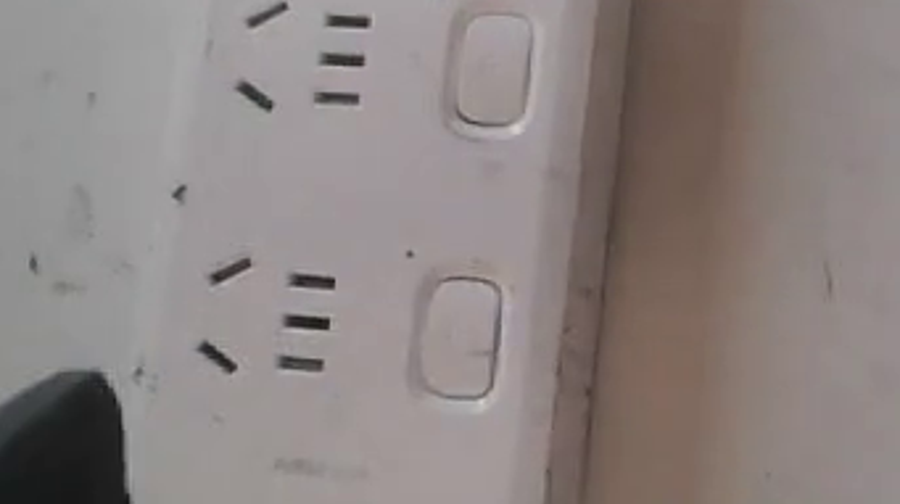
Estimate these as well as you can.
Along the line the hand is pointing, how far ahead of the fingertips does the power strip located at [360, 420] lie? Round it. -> Around 7 cm forward.
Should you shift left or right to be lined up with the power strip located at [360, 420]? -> Pretty sure it's left.
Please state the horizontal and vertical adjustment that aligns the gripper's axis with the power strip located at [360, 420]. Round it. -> Move the gripper 4 cm left and 4 cm down.
